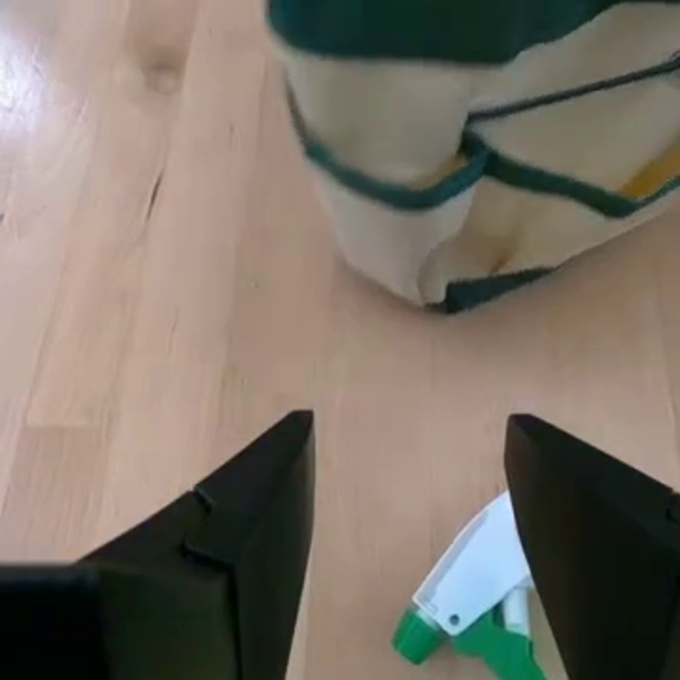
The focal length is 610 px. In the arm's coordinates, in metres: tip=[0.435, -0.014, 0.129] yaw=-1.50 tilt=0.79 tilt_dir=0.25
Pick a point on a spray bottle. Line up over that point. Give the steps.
Spray bottle: at (486, 595)
Going straight down, the gripper lands at: (448, 527)
Error right in the picture ≈ 0.012 m
Error up in the picture ≈ -0.024 m
Picture right, in the arm's axes = (cos(yaw), sin(yaw)) = (cos(-1.50), sin(-1.50)) = (0.071, -0.997)
Picture up, in the arm's axes = (-sin(yaw), cos(yaw)) = (0.997, 0.071)
Move = error right · picture right + error up · picture up = 0.012 · (0.071, -0.997) + (-0.024) · (0.997, 0.071) = (-0.023, -0.014) m
Target = tip + move = (0.435, -0.014) + (-0.023, -0.014) = (0.412, -0.028) m
Length of the move = √((-0.023)² + (-0.014)²) = 0.027 m
Already lined up (within 0.02 m)? 0.027 ≥ 0.02, so no
